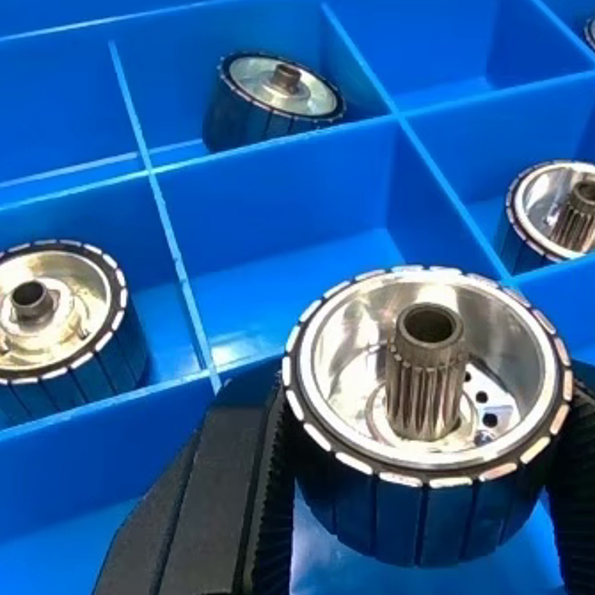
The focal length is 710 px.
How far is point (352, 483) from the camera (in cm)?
7.9
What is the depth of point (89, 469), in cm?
12.0
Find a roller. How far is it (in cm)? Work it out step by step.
Position in the image: (427, 389)
Opposite edges: (428, 269), (428, 565)
Size in the image = 565 - 269 = 296 px
True size ≈ 3.8 cm
Depth = focal length · true size / size in the image = 710 · 3.8 / 296 = 9.1 cm
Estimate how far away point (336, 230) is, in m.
0.168
